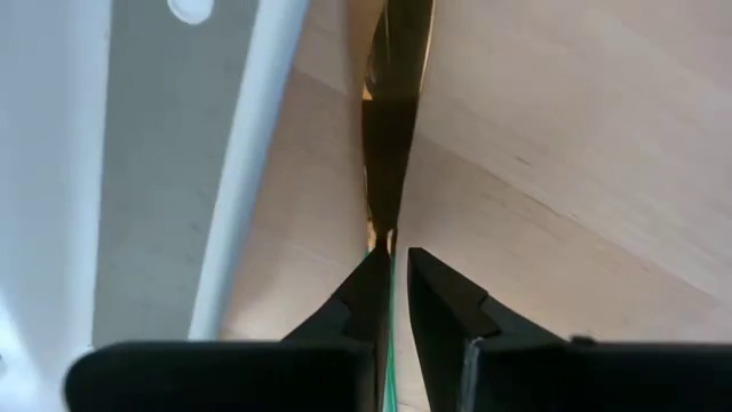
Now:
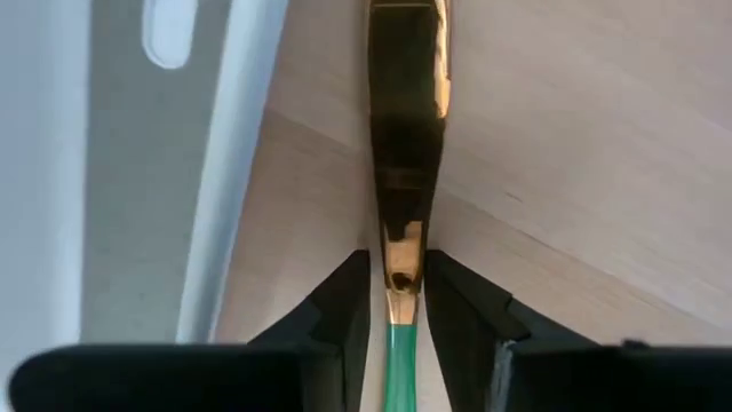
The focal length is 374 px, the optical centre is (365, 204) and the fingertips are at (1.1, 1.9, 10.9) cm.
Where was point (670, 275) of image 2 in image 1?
[670, 244]
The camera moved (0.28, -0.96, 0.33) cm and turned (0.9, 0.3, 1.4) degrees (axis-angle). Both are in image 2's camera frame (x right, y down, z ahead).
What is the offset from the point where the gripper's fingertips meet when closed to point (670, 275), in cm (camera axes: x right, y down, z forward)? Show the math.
Match in image 1: (670, 244)
Lens distortion: small
Without the rotation = (670, 244) rotated by (-0.9, -0.3, -1.4) degrees = (668, 242)
Parallax in y = 242 − 275 = -33 px
Pixels from centre = 242 − 204 = 38 px
Depth = (focal length × move down − pixels from centre × move ahead) ÷ parallax = (374 × (-0.96) − 38 × 0.33) ÷ (-33) = (-359.04 − 12.54) ÷ (-33) = -371.58 ÷ (-33) = 11.3 cm
Right of the camera ≈ 9.4 cm
Down from the camera ≈ 2.2 cm
Offset = (right, down, depth) − fingertips = (9.4, 2.2, 11.3) − (1.1, 1.9, 10.9) = (8.3, 0.3, 0.4) cm
Would the fingertips close on that exact spot? no
